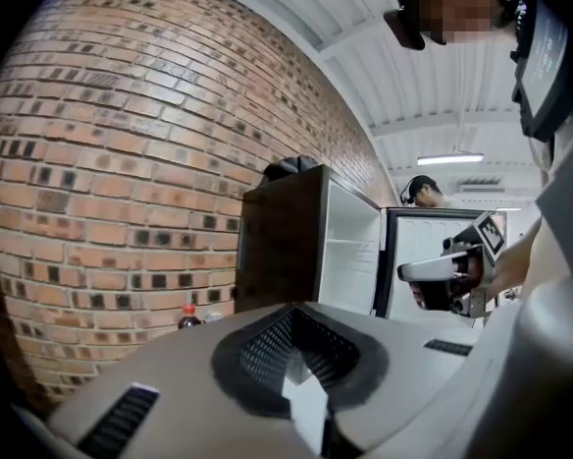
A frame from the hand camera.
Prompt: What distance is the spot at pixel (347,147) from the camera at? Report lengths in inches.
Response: Looks like 47.6 inches.

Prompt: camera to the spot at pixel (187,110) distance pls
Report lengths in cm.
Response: Looks like 35.0 centimeters.

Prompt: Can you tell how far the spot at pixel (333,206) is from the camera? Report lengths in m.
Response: About 0.449 meters from the camera.

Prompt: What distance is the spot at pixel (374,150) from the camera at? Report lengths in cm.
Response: I'd estimate 200.5 centimeters.

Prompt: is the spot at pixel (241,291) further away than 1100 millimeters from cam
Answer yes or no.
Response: No

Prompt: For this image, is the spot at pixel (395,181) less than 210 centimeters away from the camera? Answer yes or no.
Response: No

